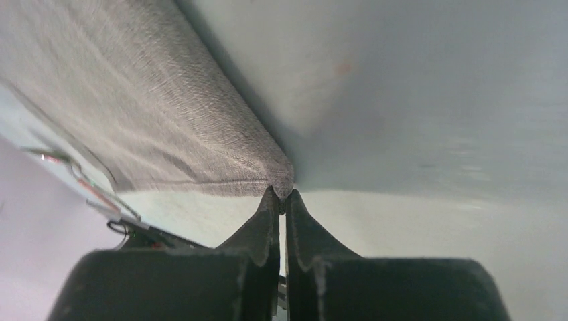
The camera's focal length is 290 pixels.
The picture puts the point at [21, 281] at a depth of 0.69 meters.
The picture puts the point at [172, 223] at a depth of 0.40 meters.
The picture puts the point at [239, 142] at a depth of 0.13 meters.
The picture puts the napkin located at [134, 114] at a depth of 0.17 meters.
